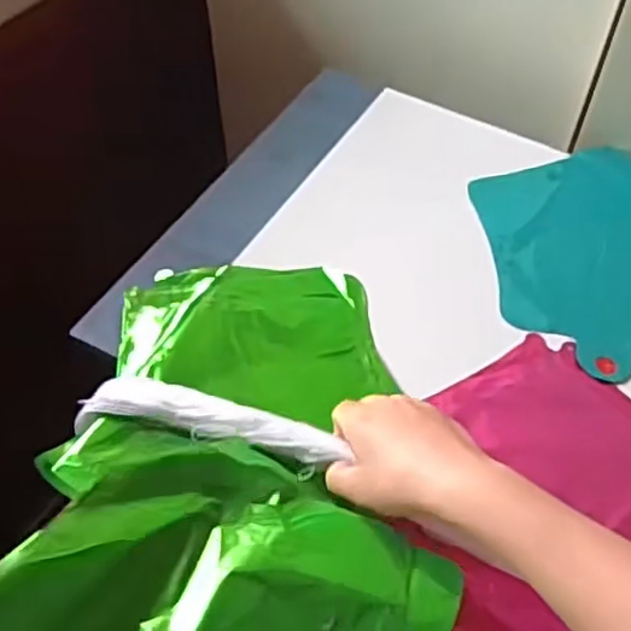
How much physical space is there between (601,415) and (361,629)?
251mm

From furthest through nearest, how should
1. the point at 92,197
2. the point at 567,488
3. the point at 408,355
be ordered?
the point at 92,197
the point at 408,355
the point at 567,488

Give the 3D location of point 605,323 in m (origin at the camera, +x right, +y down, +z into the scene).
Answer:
(0.228, 0.008, 0.564)

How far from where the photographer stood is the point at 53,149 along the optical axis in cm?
100.5

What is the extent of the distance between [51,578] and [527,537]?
9.41 inches

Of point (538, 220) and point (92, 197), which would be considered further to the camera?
point (92, 197)

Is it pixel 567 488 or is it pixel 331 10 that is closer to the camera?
pixel 567 488

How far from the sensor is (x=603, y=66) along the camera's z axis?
0.685 metres

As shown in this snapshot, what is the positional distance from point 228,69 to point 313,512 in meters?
0.719

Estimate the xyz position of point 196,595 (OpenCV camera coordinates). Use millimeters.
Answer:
(-64, 149, 370)

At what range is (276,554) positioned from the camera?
384mm

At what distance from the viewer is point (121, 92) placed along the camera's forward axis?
1.058m

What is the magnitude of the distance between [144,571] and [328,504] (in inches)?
4.28

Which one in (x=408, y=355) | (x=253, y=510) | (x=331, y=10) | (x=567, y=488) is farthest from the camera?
(x=331, y=10)

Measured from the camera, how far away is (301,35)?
0.917m

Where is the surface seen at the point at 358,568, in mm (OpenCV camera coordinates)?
(24, 138, 377)

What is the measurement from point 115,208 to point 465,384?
0.707 m

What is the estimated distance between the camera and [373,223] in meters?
0.636

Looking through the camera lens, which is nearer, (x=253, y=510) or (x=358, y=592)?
(x=358, y=592)

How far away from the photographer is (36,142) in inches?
38.86

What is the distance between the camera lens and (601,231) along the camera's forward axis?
2.056 feet

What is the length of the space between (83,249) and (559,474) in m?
0.782

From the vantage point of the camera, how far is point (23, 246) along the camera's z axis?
99.1cm
